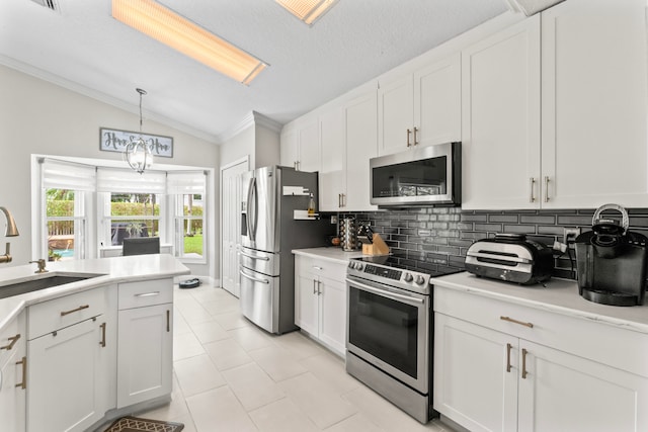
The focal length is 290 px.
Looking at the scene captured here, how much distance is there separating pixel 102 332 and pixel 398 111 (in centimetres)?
266

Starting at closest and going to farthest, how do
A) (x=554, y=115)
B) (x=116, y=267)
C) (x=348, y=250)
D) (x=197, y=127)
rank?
(x=554, y=115) < (x=116, y=267) < (x=348, y=250) < (x=197, y=127)

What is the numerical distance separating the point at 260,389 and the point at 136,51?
11.0 feet

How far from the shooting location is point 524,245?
1.65 metres

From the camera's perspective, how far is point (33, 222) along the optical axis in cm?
371

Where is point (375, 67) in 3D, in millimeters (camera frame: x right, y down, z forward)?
(457, -1331, 2604)

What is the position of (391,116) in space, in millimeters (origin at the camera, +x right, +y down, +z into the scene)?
(593, -874, 2564)

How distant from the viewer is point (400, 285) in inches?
77.4

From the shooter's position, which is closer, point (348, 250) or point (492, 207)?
point (492, 207)

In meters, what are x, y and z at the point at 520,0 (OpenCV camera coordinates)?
(1.09, -1.19, 1.61)

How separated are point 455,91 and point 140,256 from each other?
3057 mm

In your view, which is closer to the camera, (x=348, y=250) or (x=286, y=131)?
(x=348, y=250)

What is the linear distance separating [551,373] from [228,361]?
2.38 meters

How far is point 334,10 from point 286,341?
295 cm

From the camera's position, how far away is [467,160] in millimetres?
2035

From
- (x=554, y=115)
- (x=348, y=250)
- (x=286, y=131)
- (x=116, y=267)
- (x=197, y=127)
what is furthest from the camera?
(x=197, y=127)

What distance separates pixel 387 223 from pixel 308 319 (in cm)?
130

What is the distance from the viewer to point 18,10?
2.54 metres

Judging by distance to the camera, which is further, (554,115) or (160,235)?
(160,235)

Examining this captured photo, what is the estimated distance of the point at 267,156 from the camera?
13.6 ft

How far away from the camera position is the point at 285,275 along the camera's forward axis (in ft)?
10.5

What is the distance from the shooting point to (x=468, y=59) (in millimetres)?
2008

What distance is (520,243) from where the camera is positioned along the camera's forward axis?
167 cm
